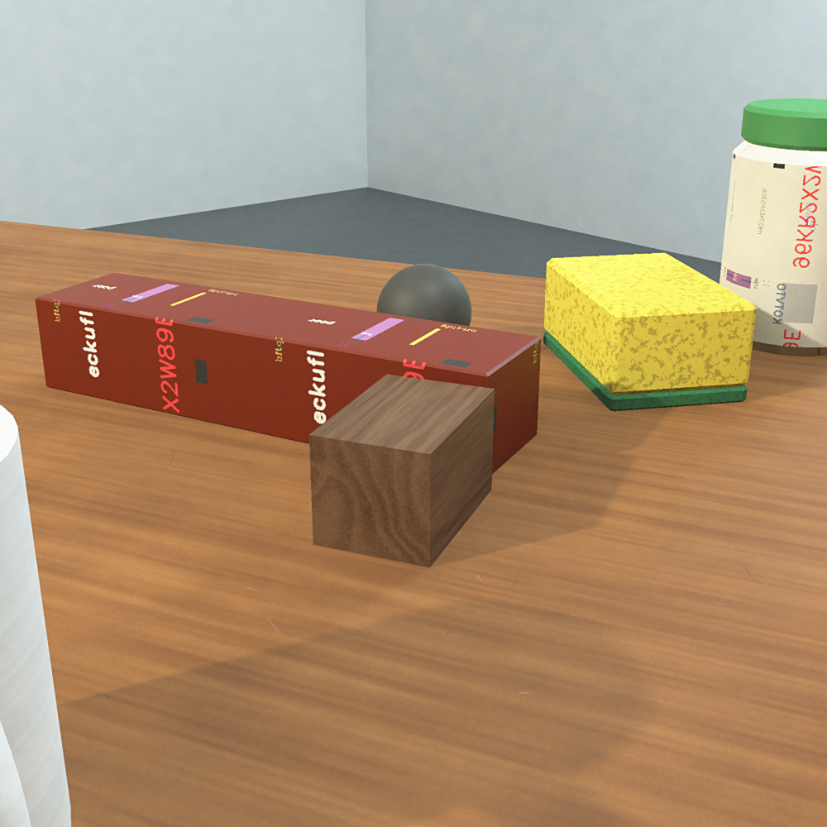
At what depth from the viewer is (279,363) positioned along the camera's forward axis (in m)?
0.382

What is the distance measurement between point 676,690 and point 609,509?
0.303ft

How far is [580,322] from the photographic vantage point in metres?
0.440

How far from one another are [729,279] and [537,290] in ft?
0.388

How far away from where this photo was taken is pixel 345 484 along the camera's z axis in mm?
309

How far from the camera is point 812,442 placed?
390mm

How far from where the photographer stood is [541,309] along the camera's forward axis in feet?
1.784

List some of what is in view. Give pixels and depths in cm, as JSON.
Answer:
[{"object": "box", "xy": [269, 356], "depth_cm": 38.3}]

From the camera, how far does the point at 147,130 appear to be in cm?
371.0

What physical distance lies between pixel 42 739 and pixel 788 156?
0.368 metres

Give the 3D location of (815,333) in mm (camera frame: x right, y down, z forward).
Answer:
(167, -33, 467)

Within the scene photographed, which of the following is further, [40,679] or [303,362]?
[303,362]

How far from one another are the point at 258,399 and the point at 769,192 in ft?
0.738

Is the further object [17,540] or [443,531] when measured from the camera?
[443,531]

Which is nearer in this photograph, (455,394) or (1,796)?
(1,796)

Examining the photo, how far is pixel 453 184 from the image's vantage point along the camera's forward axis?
4006 mm

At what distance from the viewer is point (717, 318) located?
16.17 inches

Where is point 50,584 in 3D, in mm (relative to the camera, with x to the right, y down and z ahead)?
(-97, 46, 299)
